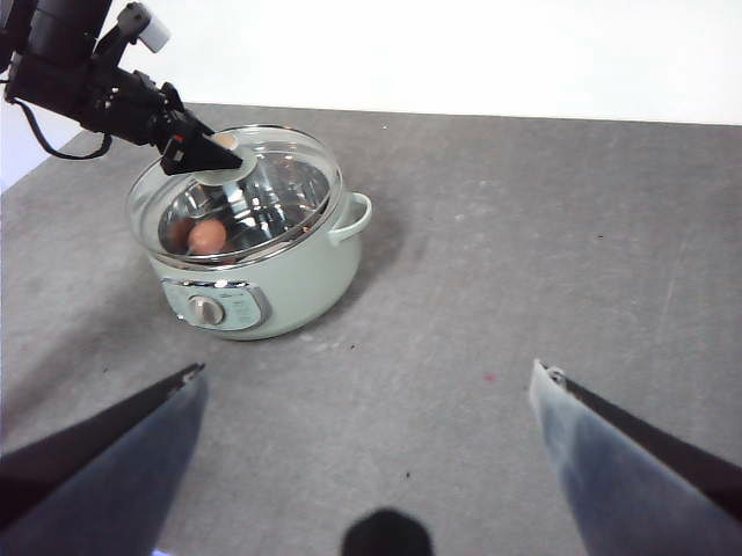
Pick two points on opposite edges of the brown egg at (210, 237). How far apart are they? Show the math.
Real span ≈ 4.5 cm
Opposite edges: (188, 237), (226, 237)
Span in pixels = 226 - 188 = 38 px
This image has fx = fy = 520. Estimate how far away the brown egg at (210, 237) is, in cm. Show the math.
Distance from the camera = focal length * real span / span in pixels = 520 * 4.5 / 38 = 61.6 cm
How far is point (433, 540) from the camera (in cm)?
44.6
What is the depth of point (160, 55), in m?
1.03
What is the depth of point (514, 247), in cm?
67.0
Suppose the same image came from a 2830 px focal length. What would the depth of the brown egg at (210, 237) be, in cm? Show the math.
Distance from the camera = focal length * real span / span in pixels = 2830 * 4.5 / 38 = 335.1 cm
